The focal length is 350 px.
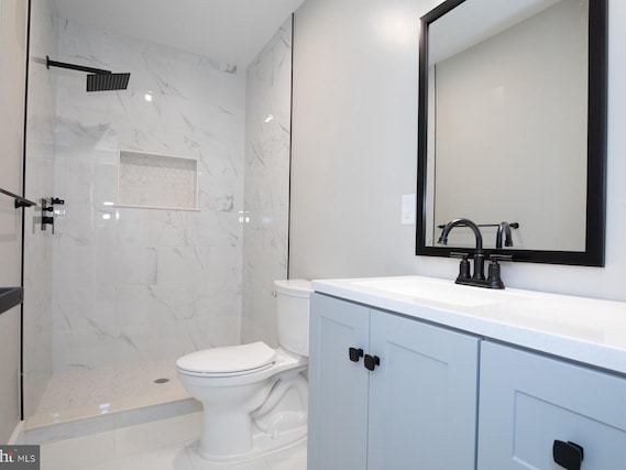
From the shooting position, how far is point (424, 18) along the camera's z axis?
53.8 inches

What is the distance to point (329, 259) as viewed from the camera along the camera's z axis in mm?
1960

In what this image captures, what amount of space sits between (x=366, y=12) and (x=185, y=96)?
1.84 metres

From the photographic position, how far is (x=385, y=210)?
156 centimetres

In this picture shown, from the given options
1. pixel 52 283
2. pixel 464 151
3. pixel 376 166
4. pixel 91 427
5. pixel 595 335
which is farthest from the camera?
pixel 52 283

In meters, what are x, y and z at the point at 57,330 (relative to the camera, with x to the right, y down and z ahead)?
(-1.88, 0.70, 2.56)

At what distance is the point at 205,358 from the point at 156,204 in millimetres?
1657

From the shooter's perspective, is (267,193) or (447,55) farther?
(267,193)

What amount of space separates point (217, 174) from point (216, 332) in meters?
1.41

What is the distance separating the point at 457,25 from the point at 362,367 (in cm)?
124

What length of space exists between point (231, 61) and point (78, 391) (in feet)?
9.19

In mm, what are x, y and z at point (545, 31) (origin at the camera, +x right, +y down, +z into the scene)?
(695, -610, 1032)

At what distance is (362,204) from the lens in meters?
1.70

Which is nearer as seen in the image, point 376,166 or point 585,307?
point 585,307

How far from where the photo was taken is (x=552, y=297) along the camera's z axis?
907mm

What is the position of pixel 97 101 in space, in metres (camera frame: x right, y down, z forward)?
(-1.64, -1.01, 2.64)

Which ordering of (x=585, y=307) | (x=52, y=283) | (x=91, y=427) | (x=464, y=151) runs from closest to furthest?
(x=585, y=307)
(x=464, y=151)
(x=91, y=427)
(x=52, y=283)

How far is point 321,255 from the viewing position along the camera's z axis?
2031 mm

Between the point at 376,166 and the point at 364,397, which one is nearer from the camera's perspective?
the point at 364,397

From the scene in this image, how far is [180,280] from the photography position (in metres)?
2.95

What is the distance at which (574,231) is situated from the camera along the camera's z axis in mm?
934

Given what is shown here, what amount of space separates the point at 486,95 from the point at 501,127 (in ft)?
0.46

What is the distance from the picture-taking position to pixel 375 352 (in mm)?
882
